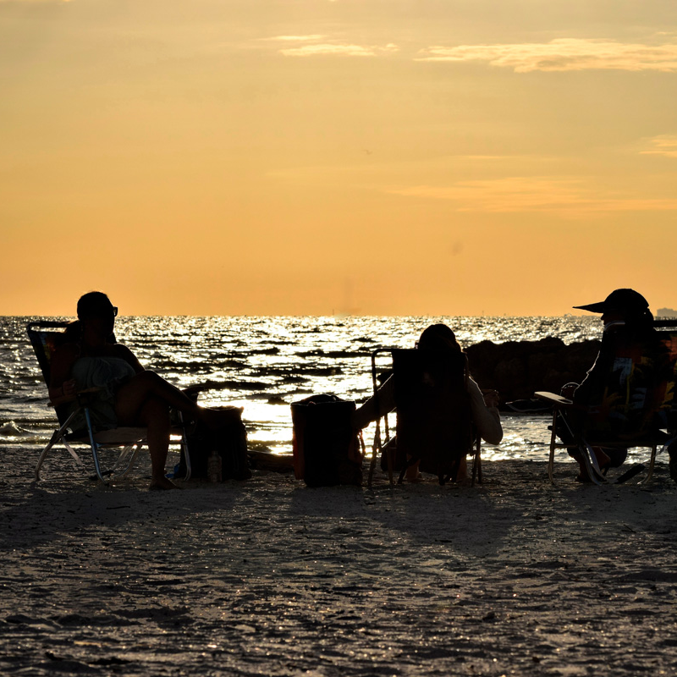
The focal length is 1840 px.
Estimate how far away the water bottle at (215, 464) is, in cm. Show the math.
Opposite edges: (214, 450), (214, 483)
Real size ≈ 25.8 cm
Size in the image = 483 - 450 = 33 px
Distance = focal length * real size / size in the image = 1840 * 25.8 / 33 = 1438.5 cm
